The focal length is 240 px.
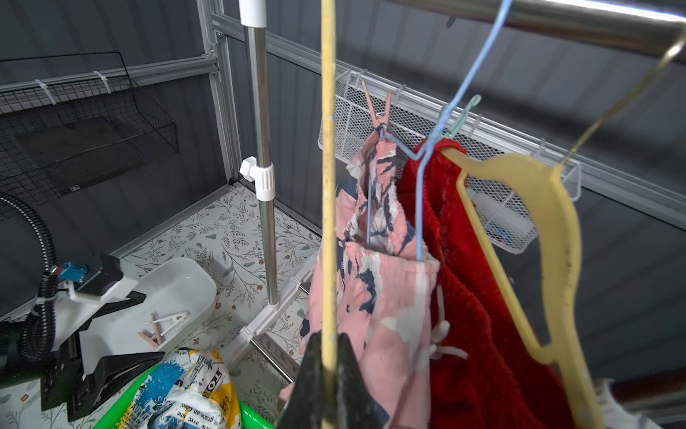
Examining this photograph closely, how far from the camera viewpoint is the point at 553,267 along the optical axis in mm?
133

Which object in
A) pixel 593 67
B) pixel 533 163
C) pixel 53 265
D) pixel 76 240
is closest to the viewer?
pixel 533 163

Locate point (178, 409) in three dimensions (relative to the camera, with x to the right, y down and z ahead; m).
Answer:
(-0.221, 0.266, 0.345)

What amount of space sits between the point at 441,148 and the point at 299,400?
0.897 feet

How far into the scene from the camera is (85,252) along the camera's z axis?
61.2cm

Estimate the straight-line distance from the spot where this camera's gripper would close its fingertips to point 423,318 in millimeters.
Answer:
73

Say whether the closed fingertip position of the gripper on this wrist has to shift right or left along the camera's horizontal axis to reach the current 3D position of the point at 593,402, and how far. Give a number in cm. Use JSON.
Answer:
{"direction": "right", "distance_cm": 11.7}

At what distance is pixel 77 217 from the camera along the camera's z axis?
569mm

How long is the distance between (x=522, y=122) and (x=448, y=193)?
9.23 inches

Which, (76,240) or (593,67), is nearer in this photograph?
(593,67)

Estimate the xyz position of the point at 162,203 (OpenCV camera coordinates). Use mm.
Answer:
(-521, -20, 735)

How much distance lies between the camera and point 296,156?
2.334ft

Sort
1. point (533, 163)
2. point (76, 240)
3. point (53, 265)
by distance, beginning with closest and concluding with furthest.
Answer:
point (533, 163), point (53, 265), point (76, 240)

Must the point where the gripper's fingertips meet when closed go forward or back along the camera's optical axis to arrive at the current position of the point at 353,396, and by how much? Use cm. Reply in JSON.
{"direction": "back", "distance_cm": 3.0}

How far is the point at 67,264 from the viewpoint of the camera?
0.779 ft

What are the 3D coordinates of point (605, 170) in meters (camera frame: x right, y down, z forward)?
(0.393, -0.054, 0.345)

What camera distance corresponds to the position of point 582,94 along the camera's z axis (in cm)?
33.4

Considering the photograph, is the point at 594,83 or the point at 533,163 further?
the point at 594,83

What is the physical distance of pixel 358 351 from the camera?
0.219 m

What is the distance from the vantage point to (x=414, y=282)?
0.152 meters

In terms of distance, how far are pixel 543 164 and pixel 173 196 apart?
87.9 cm

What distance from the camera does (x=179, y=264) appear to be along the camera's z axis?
1.934 feet

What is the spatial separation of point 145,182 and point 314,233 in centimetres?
49.7

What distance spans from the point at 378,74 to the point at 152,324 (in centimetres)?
69.2

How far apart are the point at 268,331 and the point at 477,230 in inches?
20.32

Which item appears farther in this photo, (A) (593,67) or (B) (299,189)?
(B) (299,189)

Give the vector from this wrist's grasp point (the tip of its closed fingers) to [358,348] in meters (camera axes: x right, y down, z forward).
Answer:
(0.023, 0.066, 0.124)
